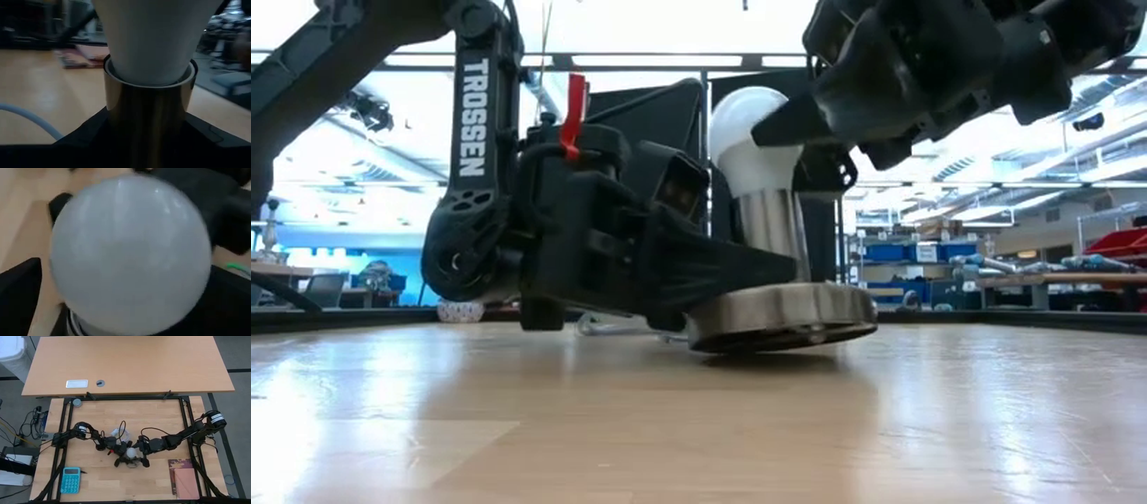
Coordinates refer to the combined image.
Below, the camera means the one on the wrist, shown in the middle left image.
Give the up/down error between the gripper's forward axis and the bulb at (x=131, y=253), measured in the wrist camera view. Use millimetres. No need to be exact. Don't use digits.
Twenty-four millimetres up
